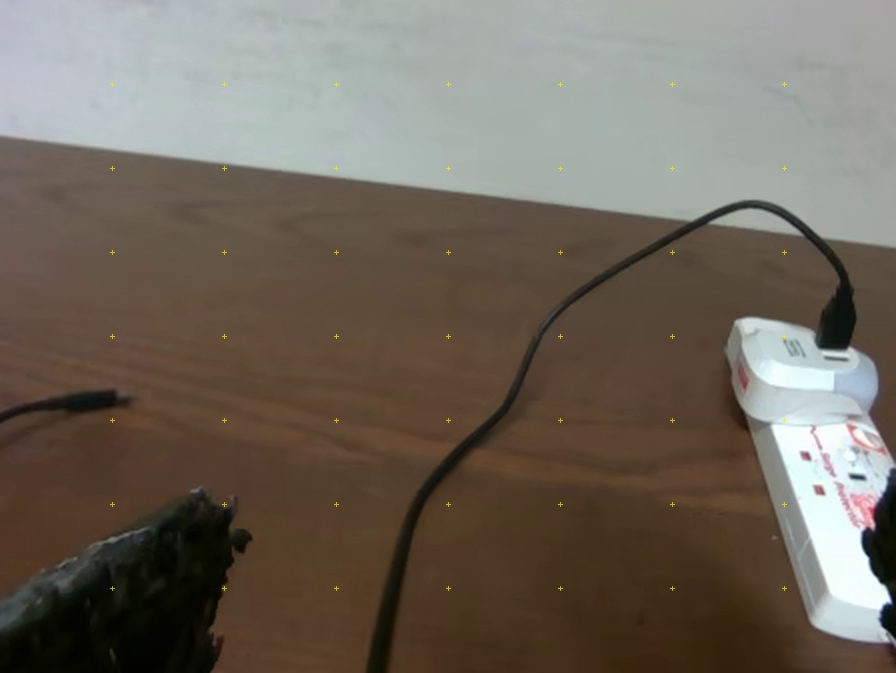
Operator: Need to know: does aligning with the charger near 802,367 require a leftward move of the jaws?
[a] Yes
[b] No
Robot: [b]
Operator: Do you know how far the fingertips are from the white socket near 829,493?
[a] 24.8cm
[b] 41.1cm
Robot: [a]
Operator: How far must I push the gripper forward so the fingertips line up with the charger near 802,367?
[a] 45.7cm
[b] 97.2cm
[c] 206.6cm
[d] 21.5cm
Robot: [d]
